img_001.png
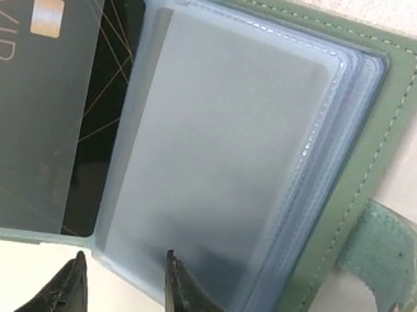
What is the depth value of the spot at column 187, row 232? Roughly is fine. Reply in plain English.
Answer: Measured from the camera, the spot at column 187, row 232 is 155 mm away.
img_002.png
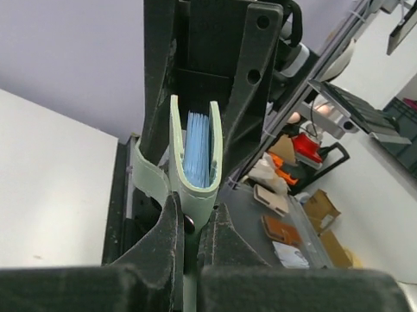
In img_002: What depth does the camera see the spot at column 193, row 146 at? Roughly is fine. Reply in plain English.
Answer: The distance from the camera to the spot at column 193, row 146 is 133 mm.
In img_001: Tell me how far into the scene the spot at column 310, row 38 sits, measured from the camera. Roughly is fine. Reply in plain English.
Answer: The camera sees the spot at column 310, row 38 at a depth of 131 mm.
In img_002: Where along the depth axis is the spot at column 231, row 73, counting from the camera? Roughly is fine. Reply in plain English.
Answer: The camera sees the spot at column 231, row 73 at a depth of 235 mm.
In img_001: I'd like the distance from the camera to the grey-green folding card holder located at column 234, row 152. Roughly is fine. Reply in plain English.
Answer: Looking through the camera, the grey-green folding card holder located at column 234, row 152 is about 144 mm away.
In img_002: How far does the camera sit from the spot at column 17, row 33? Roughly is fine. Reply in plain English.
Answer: The depth of the spot at column 17, row 33 is 685 mm.
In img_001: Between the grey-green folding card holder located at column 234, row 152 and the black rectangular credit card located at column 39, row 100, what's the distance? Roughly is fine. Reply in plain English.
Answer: Between the grey-green folding card holder located at column 234, row 152 and the black rectangular credit card located at column 39, row 100, the distance is 62 mm.
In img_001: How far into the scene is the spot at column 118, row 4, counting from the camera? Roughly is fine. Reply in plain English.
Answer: The camera is separated from the spot at column 118, row 4 by 148 mm.
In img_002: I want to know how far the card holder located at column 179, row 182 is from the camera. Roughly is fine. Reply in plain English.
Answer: The camera is separated from the card holder located at column 179, row 182 by 116 mm.
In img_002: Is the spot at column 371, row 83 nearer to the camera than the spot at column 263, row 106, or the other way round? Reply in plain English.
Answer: Checking the spot at column 263, row 106 against the spot at column 371, row 83, the one with less depth is the spot at column 263, row 106.
